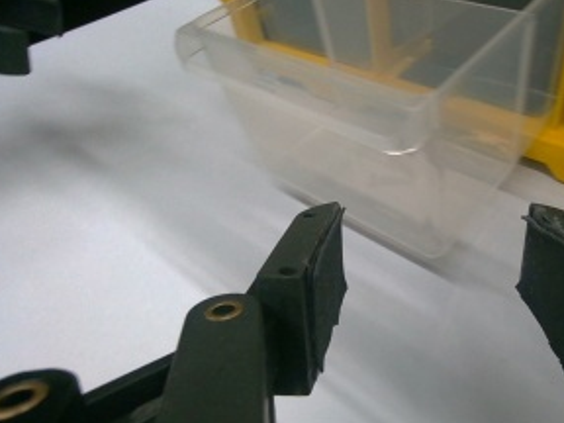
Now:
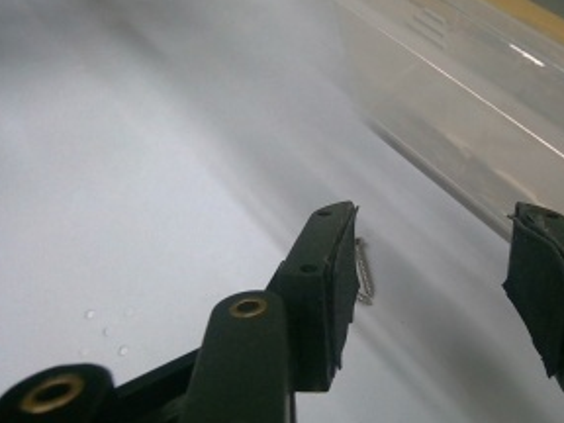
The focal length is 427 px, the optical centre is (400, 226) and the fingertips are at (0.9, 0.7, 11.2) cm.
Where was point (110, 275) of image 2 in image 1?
[52, 342]
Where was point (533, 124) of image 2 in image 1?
[416, 165]
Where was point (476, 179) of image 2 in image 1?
[376, 214]
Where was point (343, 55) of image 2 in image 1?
[246, 135]
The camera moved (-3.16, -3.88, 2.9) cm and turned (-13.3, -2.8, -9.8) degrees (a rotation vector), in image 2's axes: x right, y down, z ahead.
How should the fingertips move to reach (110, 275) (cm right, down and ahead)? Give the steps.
Same point in image 1: (52, 342)
Lens distortion: small
With the camera's turn undone = (52, 342) rotated by (13.3, 2.8, 9.8) degrees = (86, 183)
Shift in y = 183 − 275 = -92 px
Pixels from centre = 183 − 226 = -43 px
Depth = (focal length × move down − pixels from centre × move ahead) ÷ shift = (427 × (-3.88) − (-43) × 2.9) ÷ (-92) = (-1656.76 − (-124.7)) ÷ (-92) = -1532.06 ÷ (-92) = 16.7 cm
Right of the camera ≈ -11.5 cm
Down from the camera ≈ 1.9 cm
From the fingertips = (right, down, depth) − fingertips = (-11.5, 1.9, 16.7) − (0.9, 0.7, 11.2) = (-12.4, 1.2, 5.5) cm
Between the fingers? no
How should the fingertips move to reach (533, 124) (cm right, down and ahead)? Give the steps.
Same point in image 1: (416, 165)
Lens distortion: small
With the camera's turn undone = (416, 165) rotated by (13.3, 2.8, 9.8) degrees = (458, 64)
Shift in x = 458 − 533 = -75 px
Pixels from centre = 458 − 400 = 58 px
Depth = (focal length × move right − pixels from centre × move ahead) ÷ shift = (427 × (-3.16) − 58 × 2.9) ÷ (-75) = (-1349.32 − 168.2) ÷ (-75) = -1517.52 ÷ (-75) = 20.2 cm
Right of the camera = (x − centre x) × depth ÷ focal length = (533 − 400) × 20.2 ÷ 427 = 6.3 cm
Down from the camera = (y − centre y) × depth ÷ focal length = (124 − 226) × 20.2 ÷ 427 = -4.8 cm
From the fingertips = (right, down, depth) − fingertips = (6.3, -4.8, 20.2) − (0.9, 0.7, 11.2) = (5.4, -5.5, 9.0) cm
Between the fingers? no
